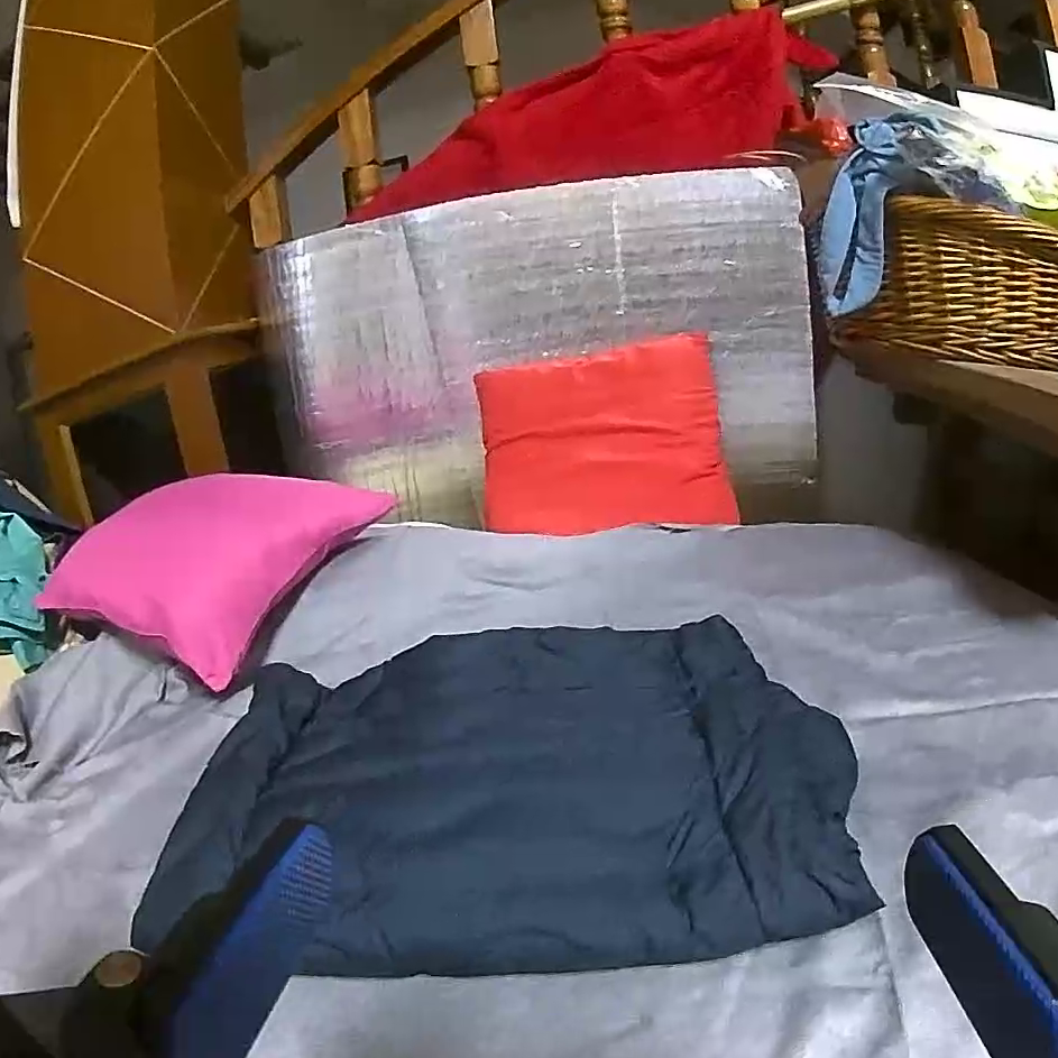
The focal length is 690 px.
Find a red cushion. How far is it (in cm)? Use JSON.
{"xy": [604, 440], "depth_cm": 107.5}
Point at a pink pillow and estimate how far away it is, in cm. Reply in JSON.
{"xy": [186, 567], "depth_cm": 69.3}
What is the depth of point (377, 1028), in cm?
33.0
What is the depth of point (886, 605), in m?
0.702
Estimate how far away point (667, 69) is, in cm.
92.1
